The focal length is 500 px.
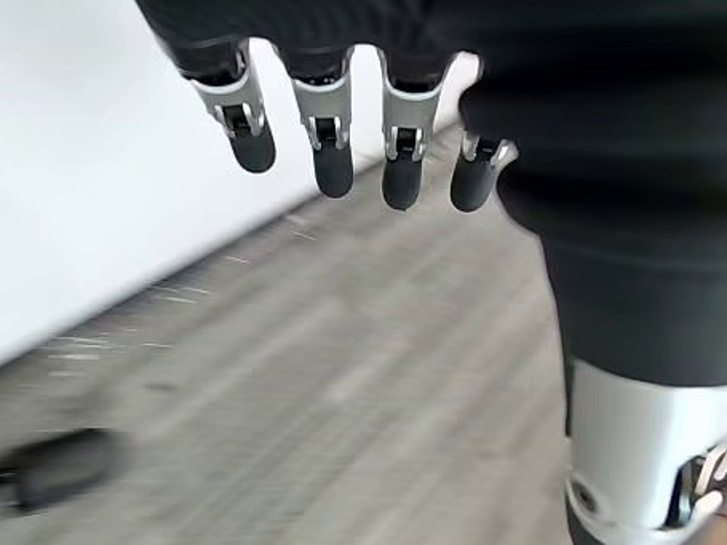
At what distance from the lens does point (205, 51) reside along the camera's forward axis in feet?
0.319

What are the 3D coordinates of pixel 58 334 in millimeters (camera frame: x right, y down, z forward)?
(-330, 69, 541)

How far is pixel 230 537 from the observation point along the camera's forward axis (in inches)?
22.17

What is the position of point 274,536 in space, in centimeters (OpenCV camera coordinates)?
(-11.1, 32.9, 59.0)

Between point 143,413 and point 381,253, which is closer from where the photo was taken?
point 143,413

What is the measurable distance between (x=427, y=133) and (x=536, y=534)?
0.889 meters

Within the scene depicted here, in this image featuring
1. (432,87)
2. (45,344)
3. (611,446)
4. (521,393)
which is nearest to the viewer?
(611,446)

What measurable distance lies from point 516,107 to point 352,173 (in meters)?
0.137

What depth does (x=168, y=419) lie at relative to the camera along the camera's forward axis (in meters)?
0.570

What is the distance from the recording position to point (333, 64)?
128 millimetres

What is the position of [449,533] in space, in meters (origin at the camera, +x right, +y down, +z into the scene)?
(0.135, 0.406, 0.736)

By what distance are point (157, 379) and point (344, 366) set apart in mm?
257

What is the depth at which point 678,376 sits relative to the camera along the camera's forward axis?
62 mm

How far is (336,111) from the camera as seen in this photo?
6.22 inches

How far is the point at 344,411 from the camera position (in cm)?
69.7

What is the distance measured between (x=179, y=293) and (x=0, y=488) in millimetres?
273

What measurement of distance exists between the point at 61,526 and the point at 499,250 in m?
0.840

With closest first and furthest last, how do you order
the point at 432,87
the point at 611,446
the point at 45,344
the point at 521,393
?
the point at 611,446 < the point at 432,87 < the point at 45,344 < the point at 521,393

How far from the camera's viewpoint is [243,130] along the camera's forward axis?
0.506 feet

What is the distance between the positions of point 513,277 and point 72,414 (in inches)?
31.44

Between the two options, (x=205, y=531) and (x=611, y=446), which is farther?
(x=205, y=531)

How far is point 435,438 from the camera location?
30.51 inches

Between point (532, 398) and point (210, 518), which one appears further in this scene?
point (532, 398)
